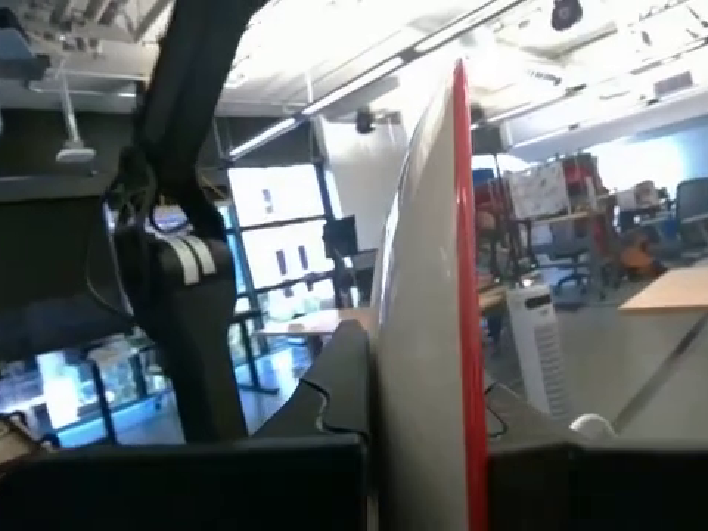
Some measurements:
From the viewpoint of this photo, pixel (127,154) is 36.9 cm away.
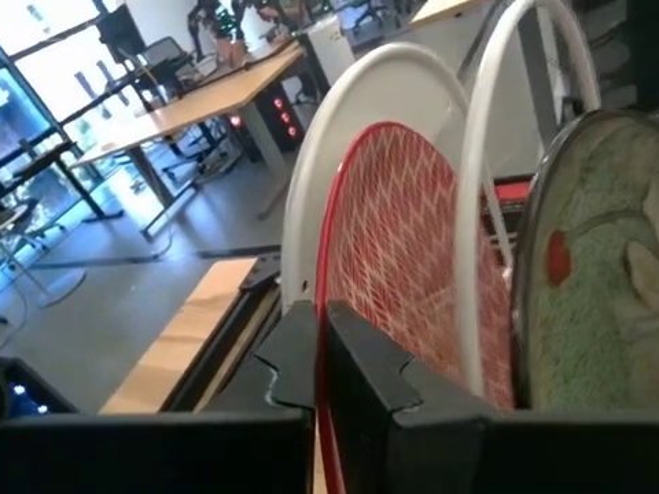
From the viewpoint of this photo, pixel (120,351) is 224.5 cm away.
